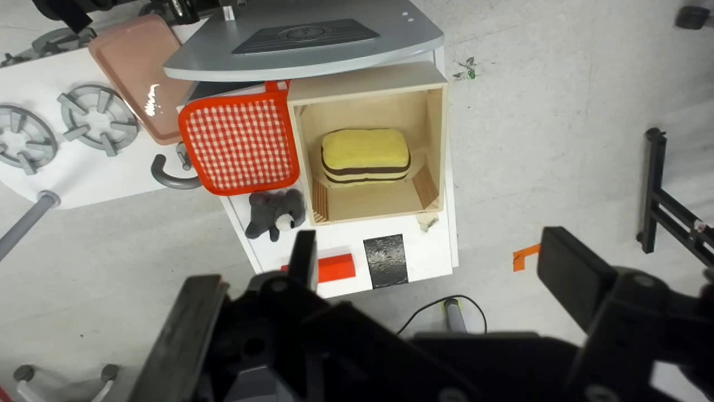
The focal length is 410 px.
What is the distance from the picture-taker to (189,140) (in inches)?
15.80

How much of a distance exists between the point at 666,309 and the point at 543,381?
0.048m

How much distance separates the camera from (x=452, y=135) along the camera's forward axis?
1346 millimetres

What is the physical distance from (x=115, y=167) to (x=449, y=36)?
0.910 meters

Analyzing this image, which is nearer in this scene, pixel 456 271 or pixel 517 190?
pixel 517 190

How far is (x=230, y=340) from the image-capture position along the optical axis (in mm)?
106

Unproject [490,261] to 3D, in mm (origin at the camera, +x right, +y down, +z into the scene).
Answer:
(553, 248, 1690)

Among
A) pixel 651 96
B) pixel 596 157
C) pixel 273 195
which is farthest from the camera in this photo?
pixel 596 157

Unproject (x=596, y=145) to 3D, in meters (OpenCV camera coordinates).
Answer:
(0.822, -0.190, 1.399)

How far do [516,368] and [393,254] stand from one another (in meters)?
0.423

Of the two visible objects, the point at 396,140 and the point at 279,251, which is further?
the point at 279,251

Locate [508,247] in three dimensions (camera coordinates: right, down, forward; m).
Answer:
(0.615, 0.188, 1.653)

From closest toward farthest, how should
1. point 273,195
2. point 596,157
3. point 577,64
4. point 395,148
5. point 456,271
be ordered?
point 395,148
point 273,195
point 577,64
point 596,157
point 456,271

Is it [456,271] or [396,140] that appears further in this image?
[456,271]

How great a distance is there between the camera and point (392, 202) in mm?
418

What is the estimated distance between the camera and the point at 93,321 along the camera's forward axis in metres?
1.732

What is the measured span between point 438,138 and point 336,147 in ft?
0.310

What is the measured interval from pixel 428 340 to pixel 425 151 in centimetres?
35.0

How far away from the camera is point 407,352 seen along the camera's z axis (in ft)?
0.264

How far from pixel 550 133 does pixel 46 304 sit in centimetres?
202.2

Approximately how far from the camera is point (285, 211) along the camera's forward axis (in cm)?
43.1

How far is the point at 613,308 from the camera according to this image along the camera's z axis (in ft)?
0.316

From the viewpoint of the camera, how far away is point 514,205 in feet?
5.013
